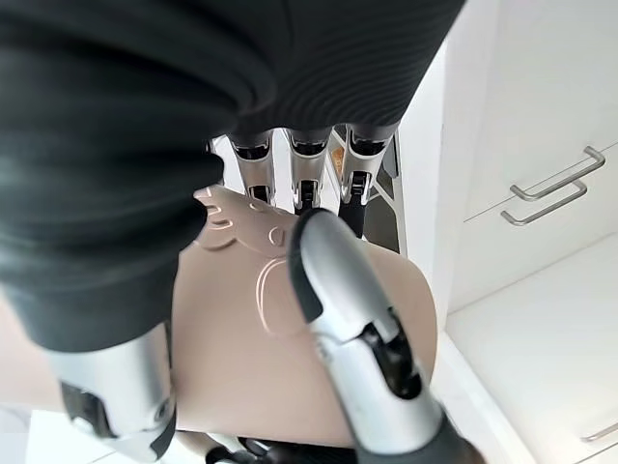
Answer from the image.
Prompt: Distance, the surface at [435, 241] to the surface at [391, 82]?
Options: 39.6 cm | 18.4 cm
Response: 39.6 cm

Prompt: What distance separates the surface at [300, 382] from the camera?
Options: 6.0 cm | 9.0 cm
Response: 9.0 cm

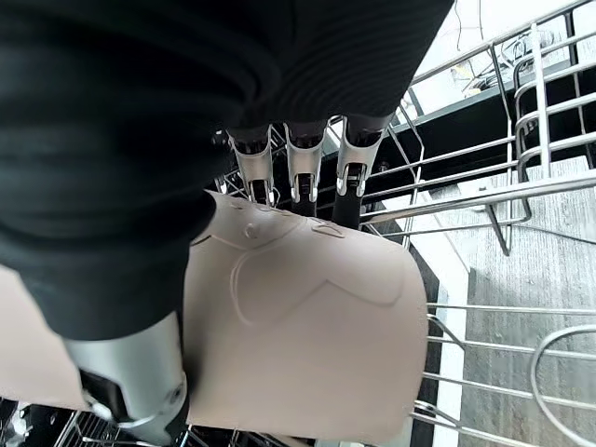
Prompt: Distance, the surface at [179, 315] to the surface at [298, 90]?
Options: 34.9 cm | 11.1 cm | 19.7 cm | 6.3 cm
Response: 6.3 cm

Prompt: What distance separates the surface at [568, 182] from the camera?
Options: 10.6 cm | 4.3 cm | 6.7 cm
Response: 10.6 cm

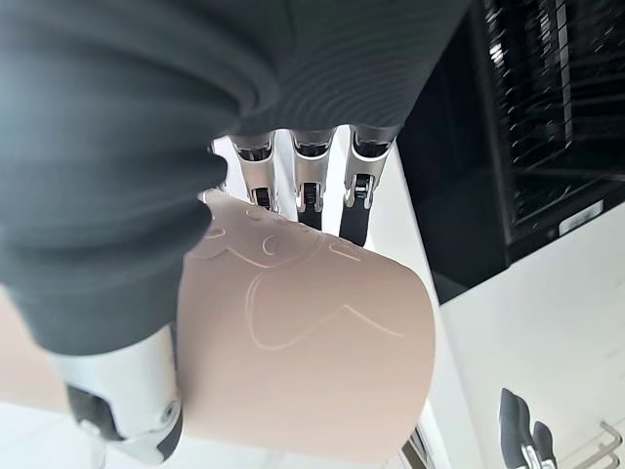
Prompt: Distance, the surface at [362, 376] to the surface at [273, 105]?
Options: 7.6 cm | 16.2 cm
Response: 7.6 cm

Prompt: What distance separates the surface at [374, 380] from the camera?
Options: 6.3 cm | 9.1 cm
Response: 9.1 cm

